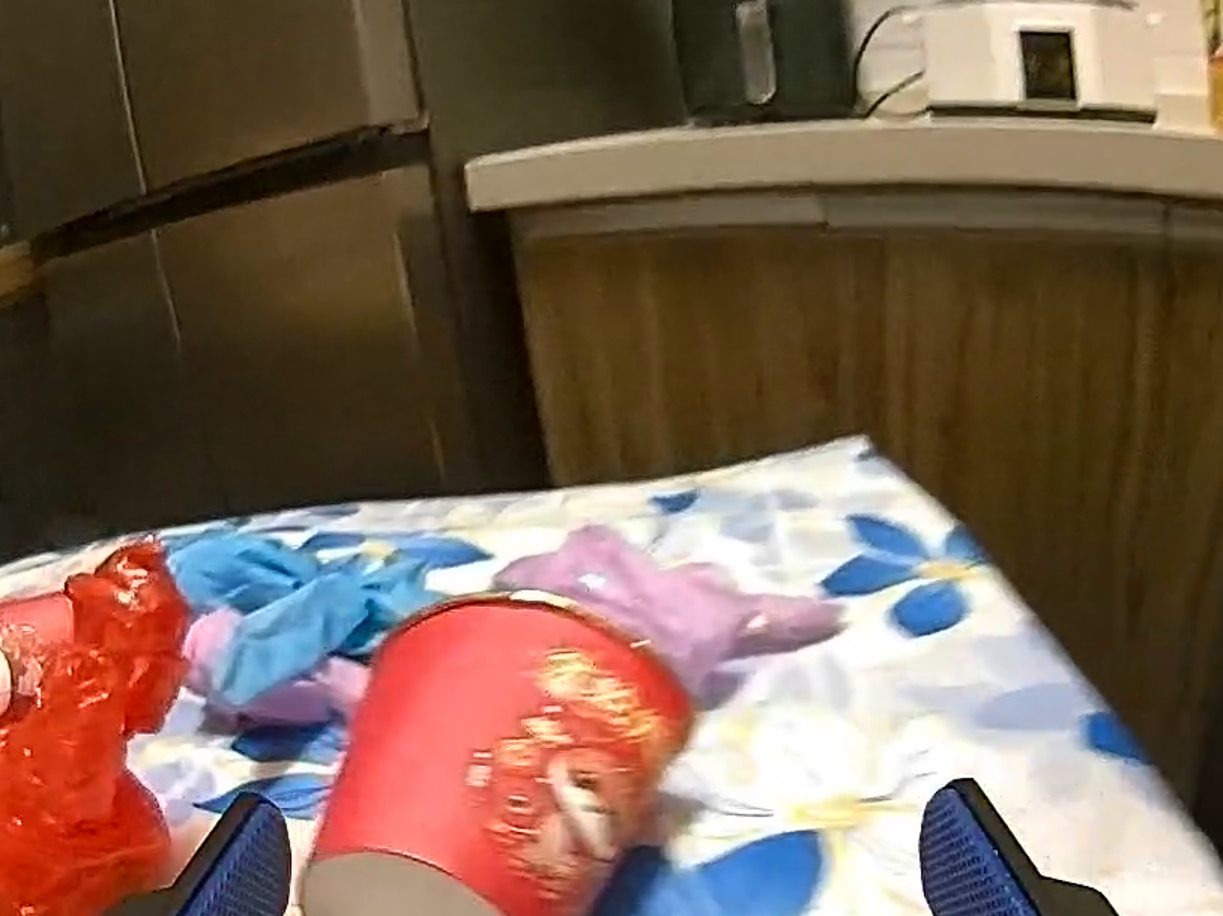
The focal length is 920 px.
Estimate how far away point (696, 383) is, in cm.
86.4
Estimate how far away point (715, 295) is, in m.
0.812
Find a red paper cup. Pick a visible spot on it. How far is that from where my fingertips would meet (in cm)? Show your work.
Where the fingertips would meet: at (613, 814), depth ~ 12.9 cm
Red paper cup: at (513, 729), depth ~ 18.5 cm
Forward = object depth - fingertip depth = 18.5 - 12.9 = 5.6 cm
Right of the fingertips ~ -2.0 cm
Down from the fingertips ~ -0.2 cm
Distance = sqrt(forward**2 + right**2 + down**2) = sqrt(5.6**2 + (-2.0)**2 + (-0.2)**2) = 5.9 cm
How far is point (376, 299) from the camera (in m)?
0.825
